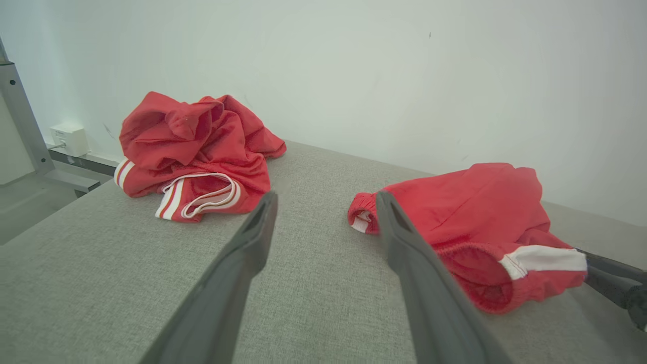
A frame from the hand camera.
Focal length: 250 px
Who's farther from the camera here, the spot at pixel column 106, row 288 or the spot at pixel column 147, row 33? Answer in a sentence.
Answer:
Between the spot at pixel column 147, row 33 and the spot at pixel column 106, row 288, the one that lies farther from the camera is the spot at pixel column 147, row 33.
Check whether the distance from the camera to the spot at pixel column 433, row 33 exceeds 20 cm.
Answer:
Yes
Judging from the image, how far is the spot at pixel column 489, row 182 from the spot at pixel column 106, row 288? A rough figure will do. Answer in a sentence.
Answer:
The spot at pixel column 106, row 288 lies at a distance from the spot at pixel column 489, row 182 of about 39 cm.
